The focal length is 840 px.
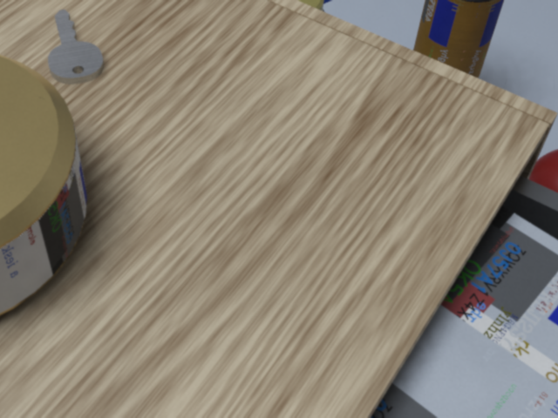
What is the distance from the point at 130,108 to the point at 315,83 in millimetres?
65

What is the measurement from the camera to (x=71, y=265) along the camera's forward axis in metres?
0.242

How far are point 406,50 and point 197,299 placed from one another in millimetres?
131

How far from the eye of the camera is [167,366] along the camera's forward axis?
0.734 ft

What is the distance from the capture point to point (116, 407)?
215mm

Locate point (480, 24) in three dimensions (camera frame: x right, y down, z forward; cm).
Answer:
(13.9, -12.7, 58.5)

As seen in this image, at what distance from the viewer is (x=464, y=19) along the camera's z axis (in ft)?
1.904

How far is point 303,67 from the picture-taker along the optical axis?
30.1cm

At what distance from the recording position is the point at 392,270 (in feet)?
0.813

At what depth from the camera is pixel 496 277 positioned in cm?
26.5

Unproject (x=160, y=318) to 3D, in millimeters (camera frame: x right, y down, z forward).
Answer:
(-33, 30, 233)

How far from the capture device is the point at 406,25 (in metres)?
0.754

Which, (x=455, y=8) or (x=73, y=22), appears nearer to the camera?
(x=73, y=22)

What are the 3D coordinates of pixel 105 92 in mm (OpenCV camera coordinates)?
(-60, -40, 287)

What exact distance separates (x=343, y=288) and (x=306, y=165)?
0.048 metres

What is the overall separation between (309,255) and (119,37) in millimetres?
116

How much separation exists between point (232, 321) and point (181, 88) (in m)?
0.096

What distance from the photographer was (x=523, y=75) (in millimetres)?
720

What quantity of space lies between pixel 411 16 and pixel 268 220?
0.549 meters
